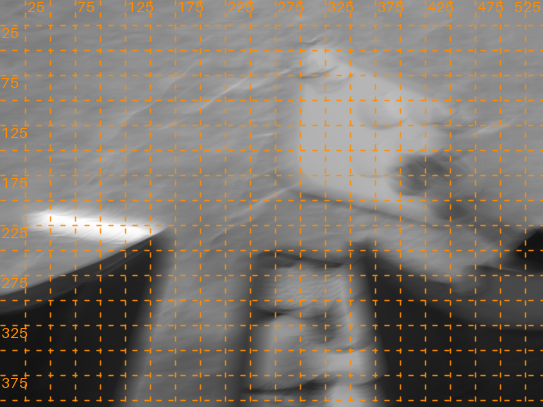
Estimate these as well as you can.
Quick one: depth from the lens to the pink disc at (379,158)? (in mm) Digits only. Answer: 456
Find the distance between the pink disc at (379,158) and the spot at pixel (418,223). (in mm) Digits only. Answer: 108
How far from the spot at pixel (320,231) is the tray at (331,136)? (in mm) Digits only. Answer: 130
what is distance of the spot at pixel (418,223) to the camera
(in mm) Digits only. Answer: 465
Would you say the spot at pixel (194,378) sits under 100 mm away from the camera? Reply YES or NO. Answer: NO
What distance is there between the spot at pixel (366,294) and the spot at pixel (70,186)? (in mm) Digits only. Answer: 302
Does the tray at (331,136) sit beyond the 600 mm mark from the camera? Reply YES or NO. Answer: NO
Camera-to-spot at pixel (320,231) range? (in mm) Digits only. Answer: 405
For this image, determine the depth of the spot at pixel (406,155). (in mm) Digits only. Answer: 466
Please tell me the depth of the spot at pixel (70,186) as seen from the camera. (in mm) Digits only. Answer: 317
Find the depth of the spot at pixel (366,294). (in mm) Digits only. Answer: 128
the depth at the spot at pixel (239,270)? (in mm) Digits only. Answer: 360
